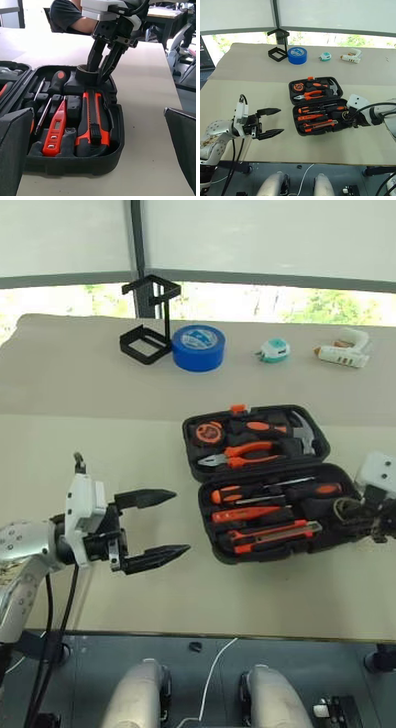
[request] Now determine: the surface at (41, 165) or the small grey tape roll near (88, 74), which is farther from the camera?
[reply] small grey tape roll near (88, 74)
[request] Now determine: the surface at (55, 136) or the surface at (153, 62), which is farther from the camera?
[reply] surface at (153, 62)
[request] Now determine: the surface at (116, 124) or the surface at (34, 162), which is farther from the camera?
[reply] surface at (116, 124)
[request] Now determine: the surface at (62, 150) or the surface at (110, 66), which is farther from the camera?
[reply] surface at (110, 66)
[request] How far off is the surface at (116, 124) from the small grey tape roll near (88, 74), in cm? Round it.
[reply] 12
